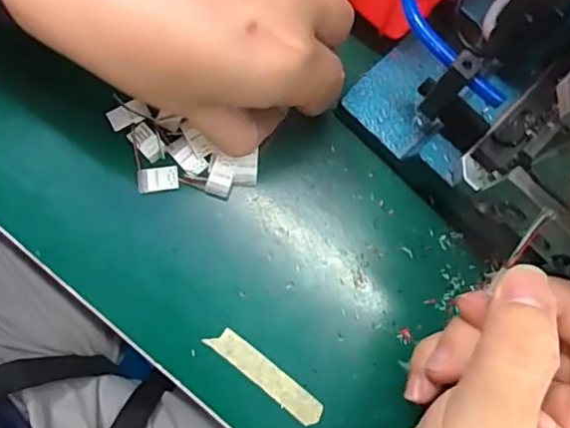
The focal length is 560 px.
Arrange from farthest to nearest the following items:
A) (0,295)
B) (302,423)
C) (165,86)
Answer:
1. (0,295)
2. (302,423)
3. (165,86)

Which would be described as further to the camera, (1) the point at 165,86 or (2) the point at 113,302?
(2) the point at 113,302

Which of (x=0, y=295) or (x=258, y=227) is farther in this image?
(x=0, y=295)

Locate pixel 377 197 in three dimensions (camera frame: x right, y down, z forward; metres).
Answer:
(0.047, -0.009, 0.285)

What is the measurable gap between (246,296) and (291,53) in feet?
0.42

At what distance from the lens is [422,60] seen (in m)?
0.28

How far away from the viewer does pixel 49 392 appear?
444mm

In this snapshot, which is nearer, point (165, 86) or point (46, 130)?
point (165, 86)

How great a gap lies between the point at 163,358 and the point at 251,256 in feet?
0.21

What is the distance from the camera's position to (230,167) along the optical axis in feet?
0.92

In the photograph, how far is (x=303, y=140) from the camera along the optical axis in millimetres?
286

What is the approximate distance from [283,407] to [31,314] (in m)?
0.29

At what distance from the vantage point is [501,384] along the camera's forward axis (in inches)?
6.82

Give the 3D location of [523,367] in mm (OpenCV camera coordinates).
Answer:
(73, 47, 172)

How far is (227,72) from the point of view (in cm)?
19.9

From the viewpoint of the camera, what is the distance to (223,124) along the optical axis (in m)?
0.24

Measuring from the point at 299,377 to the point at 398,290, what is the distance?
0.06 meters

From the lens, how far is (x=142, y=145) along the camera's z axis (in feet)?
0.93

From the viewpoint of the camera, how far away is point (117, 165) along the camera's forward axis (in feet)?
0.92

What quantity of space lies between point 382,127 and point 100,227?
149mm

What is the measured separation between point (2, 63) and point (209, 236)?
0.475ft

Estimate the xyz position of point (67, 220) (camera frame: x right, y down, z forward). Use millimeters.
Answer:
(-108, 3, 275)

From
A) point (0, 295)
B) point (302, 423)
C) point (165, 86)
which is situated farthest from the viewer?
point (0, 295)
